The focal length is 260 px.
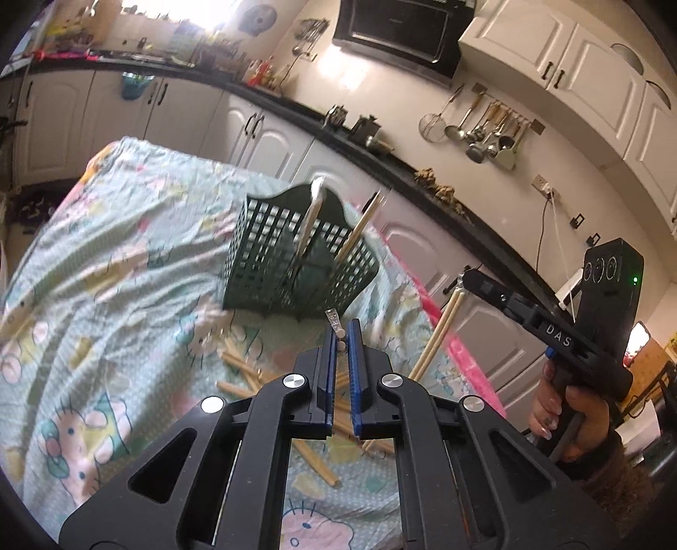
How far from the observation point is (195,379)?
0.680 feet

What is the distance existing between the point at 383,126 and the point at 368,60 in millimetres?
510

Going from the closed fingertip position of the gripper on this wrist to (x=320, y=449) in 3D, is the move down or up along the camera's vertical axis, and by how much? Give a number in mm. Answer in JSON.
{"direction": "down", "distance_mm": 146}

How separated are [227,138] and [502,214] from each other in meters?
1.514

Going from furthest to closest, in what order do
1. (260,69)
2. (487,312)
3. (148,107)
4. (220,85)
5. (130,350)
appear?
(260,69)
(220,85)
(148,107)
(487,312)
(130,350)

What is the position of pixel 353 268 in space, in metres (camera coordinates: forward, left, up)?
(0.317, -0.019, 0.002)

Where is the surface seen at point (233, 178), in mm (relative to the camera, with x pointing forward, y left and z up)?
(565, 250, 218)

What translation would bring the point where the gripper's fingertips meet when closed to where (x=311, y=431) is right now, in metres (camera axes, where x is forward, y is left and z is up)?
(-0.068, 0.007, -0.011)

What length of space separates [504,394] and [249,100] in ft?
5.747

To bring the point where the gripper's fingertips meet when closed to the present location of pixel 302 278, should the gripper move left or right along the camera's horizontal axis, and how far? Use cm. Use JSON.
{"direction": "left", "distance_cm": 4.2}

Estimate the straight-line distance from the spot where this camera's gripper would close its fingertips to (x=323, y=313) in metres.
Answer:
0.236

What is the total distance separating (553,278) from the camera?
1.010 m

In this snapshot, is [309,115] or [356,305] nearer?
[356,305]

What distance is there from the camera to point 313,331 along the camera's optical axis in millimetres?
345

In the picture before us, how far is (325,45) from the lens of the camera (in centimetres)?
136.2

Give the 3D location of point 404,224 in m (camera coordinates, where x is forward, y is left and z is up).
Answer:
(0.836, -0.220, 0.151)

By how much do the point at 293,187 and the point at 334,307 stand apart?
172 millimetres

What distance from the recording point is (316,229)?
347mm

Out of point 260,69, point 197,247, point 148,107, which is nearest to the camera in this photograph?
point 197,247

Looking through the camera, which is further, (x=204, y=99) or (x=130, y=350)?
(x=204, y=99)

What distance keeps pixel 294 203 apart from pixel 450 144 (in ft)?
3.940

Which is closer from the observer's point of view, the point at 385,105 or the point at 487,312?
the point at 487,312

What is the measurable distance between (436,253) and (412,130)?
835 millimetres

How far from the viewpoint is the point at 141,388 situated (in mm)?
160

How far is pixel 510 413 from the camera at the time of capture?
0.735 m

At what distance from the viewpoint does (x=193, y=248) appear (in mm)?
330

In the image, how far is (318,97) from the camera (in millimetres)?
1476
